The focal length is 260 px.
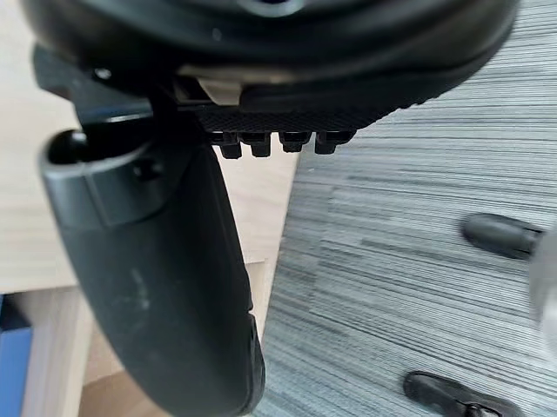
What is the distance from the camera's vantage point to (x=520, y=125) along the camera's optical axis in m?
0.474

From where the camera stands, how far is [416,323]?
1.728ft

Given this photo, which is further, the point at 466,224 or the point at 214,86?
the point at 466,224

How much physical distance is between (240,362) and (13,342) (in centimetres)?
44.7

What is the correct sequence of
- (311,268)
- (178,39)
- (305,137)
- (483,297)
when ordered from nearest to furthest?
(178,39) → (305,137) → (483,297) → (311,268)

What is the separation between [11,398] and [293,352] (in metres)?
0.513

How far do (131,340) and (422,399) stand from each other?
2.036 ft

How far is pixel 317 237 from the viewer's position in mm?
651

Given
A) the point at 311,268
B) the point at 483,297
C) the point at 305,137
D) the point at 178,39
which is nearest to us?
the point at 178,39

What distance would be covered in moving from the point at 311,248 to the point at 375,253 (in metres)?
0.155

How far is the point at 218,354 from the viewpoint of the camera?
2.80 inches

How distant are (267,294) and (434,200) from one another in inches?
17.80

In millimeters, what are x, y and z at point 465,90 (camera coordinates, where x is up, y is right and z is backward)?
(240, 361, -522)

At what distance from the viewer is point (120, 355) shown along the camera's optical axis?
63mm

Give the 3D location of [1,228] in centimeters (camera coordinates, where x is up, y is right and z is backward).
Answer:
(-1.6, -26.4, -24.1)

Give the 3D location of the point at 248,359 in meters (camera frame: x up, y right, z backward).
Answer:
(-0.048, -0.011, -0.084)

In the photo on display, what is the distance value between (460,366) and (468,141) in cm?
42.7

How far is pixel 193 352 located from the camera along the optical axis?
0.066 m

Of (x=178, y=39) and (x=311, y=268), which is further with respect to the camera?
(x=311, y=268)

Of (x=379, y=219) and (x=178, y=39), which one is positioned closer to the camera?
(x=178, y=39)

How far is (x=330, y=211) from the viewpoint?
25.21 inches

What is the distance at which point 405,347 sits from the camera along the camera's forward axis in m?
0.533

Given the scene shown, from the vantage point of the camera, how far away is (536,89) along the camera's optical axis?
0.465m
